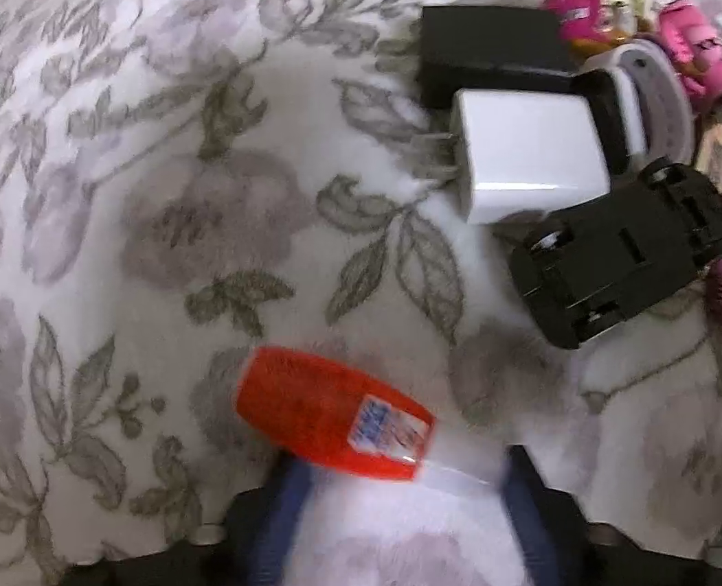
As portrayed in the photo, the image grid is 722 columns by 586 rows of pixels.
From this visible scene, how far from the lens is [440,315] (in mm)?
128

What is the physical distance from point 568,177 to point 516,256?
0.029 metres

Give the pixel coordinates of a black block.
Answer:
[490,46]

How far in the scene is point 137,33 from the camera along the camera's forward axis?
0.587 ft

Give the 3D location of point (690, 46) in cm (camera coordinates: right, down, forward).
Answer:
(11.8, -10.0, 10.2)

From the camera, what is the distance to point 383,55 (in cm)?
15.7

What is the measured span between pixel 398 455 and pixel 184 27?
8.71 inches

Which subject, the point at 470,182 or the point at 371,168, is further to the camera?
the point at 371,168

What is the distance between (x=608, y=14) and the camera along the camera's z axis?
0.398ft

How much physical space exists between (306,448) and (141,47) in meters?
0.214

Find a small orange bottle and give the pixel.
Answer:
[327,419]

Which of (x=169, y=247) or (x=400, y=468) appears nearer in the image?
(x=400, y=468)

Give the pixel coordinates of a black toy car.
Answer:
(621, 258)

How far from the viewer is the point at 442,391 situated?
0.122m

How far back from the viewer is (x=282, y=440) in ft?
0.344

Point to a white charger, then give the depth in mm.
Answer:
(529, 156), 111 mm

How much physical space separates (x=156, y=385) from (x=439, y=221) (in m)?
0.110

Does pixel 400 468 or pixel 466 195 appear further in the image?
pixel 466 195

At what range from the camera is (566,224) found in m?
0.109

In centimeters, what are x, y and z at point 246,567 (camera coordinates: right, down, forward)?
(-2.3, 5.1, 6.6)

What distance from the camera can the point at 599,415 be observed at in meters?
0.116
